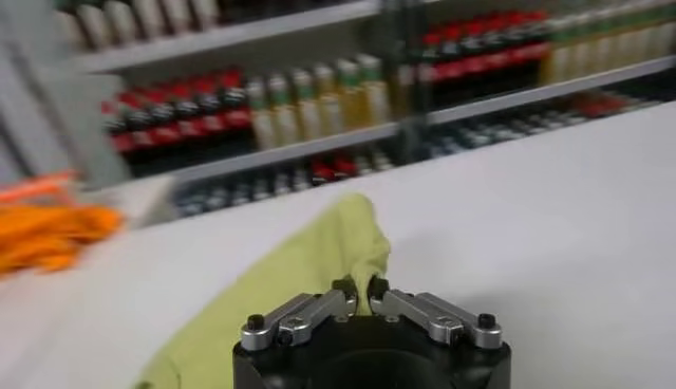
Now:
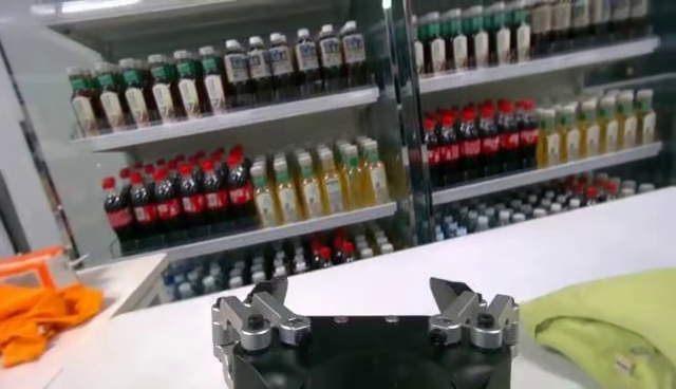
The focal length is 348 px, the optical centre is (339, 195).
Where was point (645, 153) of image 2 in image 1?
[656, 68]
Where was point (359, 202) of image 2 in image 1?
[359, 123]
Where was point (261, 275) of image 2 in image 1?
[264, 195]
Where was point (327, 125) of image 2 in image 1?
[326, 41]
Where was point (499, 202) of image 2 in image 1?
[499, 122]
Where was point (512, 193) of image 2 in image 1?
[514, 113]
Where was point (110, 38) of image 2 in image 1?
out of view
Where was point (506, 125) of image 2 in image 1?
[513, 38]
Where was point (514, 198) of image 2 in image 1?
[516, 117]
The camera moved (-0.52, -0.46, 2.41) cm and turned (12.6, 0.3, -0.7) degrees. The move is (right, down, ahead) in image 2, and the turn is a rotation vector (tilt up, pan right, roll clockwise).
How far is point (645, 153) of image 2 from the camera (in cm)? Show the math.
Same point in image 1: (656, 68)
Lens distortion: small
Without the rotation = (656, 68) rotated by (-12.6, -0.3, 0.7) degrees = (638, 153)
Parallax in x = 638 - 645 = -7 px, too small to triangulate
Depth by eye ≈ 120.5 cm
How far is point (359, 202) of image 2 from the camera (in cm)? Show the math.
Same point in image 1: (359, 123)
Lens distortion: small
Without the rotation = (359, 123) rotated by (-12.6, -0.3, 0.7) degrees = (357, 201)
Parallax in x = 357 - 359 = -2 px, too small to triangulate
Depth by eye ≈ 111.4 cm
